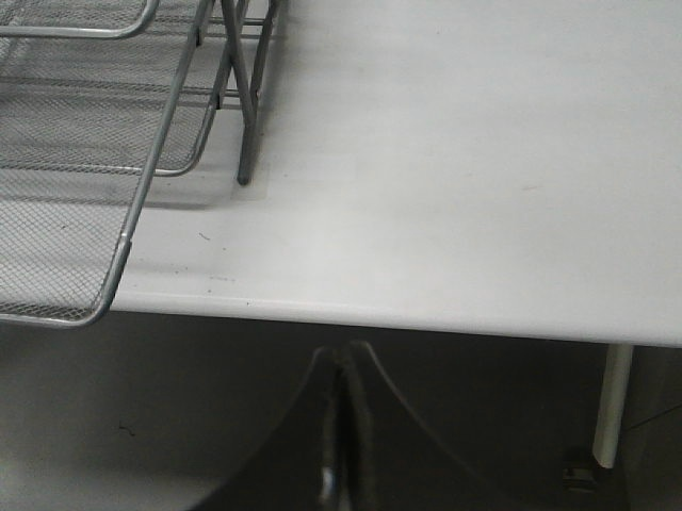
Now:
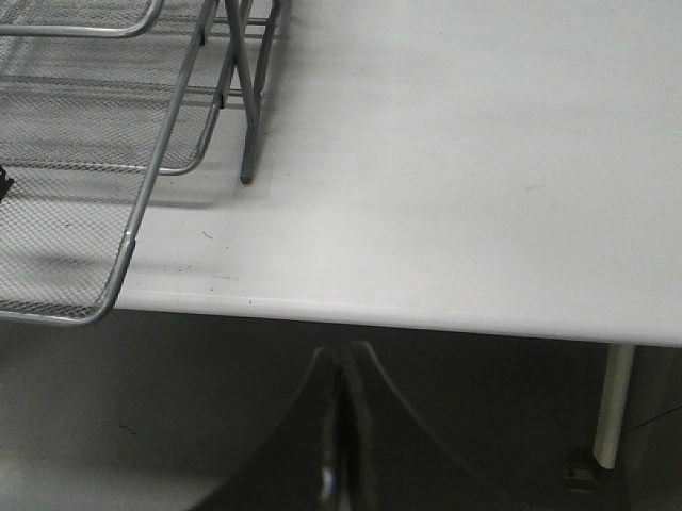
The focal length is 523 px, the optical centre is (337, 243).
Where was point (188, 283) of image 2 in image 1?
[184, 285]
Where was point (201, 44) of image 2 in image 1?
[197, 44]
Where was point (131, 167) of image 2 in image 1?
[127, 168]
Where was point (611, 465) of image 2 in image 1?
[610, 465]
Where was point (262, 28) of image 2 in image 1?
[259, 28]
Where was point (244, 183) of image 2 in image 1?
[241, 184]
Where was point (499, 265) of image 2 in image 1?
[497, 265]
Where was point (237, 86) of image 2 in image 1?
[233, 87]
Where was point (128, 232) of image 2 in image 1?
[124, 234]
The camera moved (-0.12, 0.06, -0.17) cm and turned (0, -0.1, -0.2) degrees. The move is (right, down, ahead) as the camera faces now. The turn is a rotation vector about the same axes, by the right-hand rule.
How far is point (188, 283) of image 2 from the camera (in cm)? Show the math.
Same point in image 1: (184, 285)
Lens distortion: small
With the camera's turn undone = (184, 285) rotated by (0, 0.1, 0.2) degrees = (185, 284)
Disparity in x = 185 − 188 = -3 px, too small to triangulate
Depth by eye ≈ 41.0 cm
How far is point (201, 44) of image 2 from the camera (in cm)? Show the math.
Same point in image 1: (197, 44)
Lens distortion: small
With the camera's turn undone = (197, 44) rotated by (0, 0.1, 0.2) degrees = (199, 44)
Disparity in x = 199 − 201 = -2 px, too small to triangulate
Depth by eye ≈ 35.6 cm
